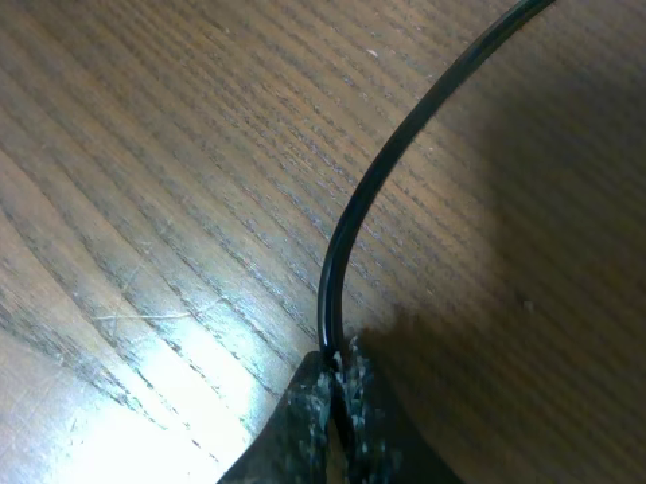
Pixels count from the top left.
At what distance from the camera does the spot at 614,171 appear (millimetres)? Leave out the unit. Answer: 99
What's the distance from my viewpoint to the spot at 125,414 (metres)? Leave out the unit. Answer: 0.10
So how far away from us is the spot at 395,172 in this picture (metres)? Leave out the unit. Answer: 0.10
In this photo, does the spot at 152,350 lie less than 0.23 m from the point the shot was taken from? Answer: yes
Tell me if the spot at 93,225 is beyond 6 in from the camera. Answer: no
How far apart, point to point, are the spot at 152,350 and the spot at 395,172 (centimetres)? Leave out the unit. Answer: 7
